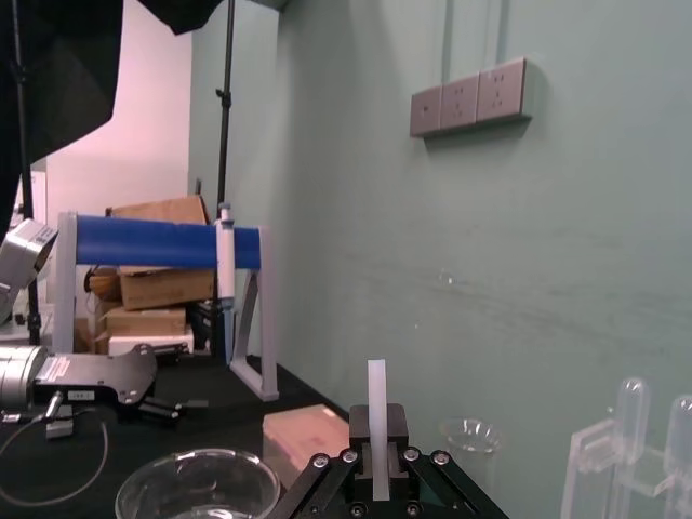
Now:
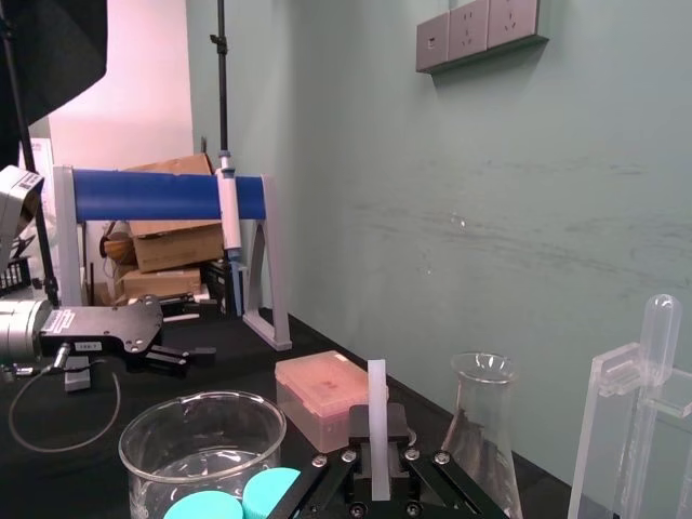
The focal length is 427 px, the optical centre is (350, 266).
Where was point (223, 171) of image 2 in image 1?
[222, 222]
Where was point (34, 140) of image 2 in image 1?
[32, 174]
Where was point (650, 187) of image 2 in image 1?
[625, 259]
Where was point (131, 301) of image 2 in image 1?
[114, 340]
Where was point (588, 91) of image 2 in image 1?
[568, 167]
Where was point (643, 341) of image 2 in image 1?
[618, 418]
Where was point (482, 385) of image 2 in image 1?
[469, 453]
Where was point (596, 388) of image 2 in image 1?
[575, 463]
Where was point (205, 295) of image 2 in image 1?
[189, 336]
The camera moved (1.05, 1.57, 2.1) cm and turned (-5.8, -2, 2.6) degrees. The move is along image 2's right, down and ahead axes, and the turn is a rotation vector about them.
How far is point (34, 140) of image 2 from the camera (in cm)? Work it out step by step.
Match in image 1: (32, 174)
Lens distortion: small
Corrected for the turn = (32, 174) rotated by (5.8, 2, -2.6) degrees = (42, 145)
Disparity in x = 42 − 34 = 8 px, too small to triangulate
Depth ≈ 211.6 cm
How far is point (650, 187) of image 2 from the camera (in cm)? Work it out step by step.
Match in image 1: (625, 259)
Lens distortion: small
Corrected for the turn = (625, 259) rotated by (5.8, 2, -2.6) degrees = (647, 202)
Disparity in y = 202 − 187 = 15 px
Pixels from centre = 202 − 266 = -64 px
Depth = (focal length × move down − pixels from centre × move ahead) ÷ disparity = (427 × 1.57 − (-64) × 2.1) ÷ 15 = (670.39 − (-134.4)) ÷ 15 = 804.79 ÷ 15 = 53.7 cm
